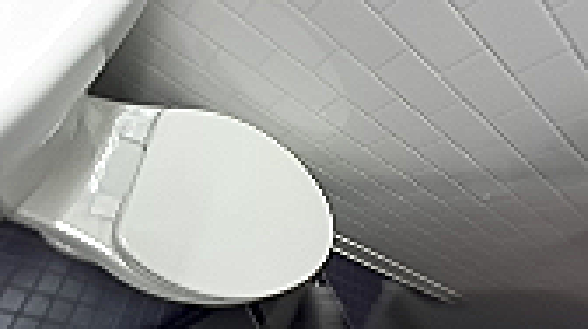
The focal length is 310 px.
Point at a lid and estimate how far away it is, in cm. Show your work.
Pixel: (225, 229)
Opposite edges: (137, 176), (326, 249)
Span in pixels = √((326 − 137)² + (249 − 176)²) = 203 px
Physical span ≈ 42.2 cm
Distance from the camera = focal length × physical span ÷ span in pixels = 310 × 42.2 ÷ 203 = 64.4 cm
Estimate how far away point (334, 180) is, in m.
0.895
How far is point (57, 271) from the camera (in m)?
0.791
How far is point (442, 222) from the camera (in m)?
0.972
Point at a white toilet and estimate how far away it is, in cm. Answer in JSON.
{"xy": [159, 190], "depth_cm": 55.0}
